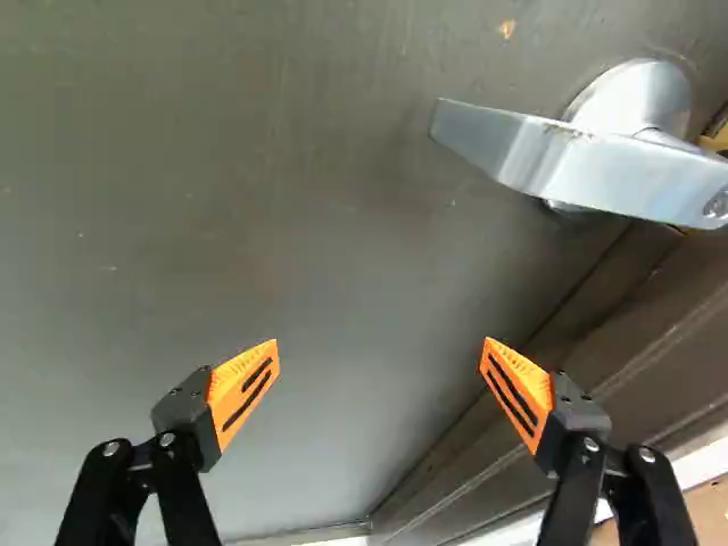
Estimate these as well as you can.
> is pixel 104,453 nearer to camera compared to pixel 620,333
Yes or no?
Yes.
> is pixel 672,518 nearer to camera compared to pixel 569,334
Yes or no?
Yes.
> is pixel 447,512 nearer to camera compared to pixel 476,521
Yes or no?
No.
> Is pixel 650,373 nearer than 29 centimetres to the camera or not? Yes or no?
Yes.
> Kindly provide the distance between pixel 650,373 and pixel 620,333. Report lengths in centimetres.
3.0
